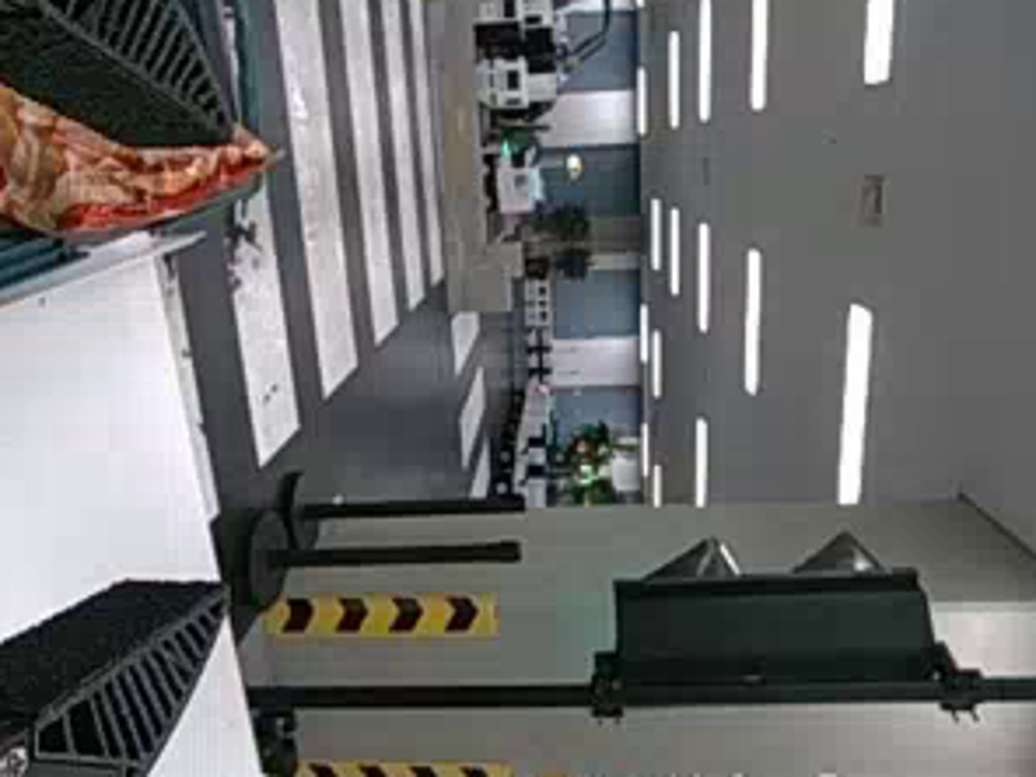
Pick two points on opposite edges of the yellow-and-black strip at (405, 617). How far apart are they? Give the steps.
Physical size ≈ 78.2 cm
Edges: (267, 617), (495, 617)
Size in pixels = 495 - 267 = 228 px
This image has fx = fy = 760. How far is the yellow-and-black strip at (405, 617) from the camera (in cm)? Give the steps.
Distance from the camera = focal length * physical size / size in pixels = 760 * 78.2 / 228 = 260.7 cm
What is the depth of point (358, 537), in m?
3.276
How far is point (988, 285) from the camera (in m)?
2.895
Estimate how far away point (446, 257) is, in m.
6.717
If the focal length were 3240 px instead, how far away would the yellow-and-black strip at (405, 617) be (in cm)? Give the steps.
Distance from the camera = focal length * physical size / size in pixels = 3240 * 78.2 / 228 = 1111.3 cm
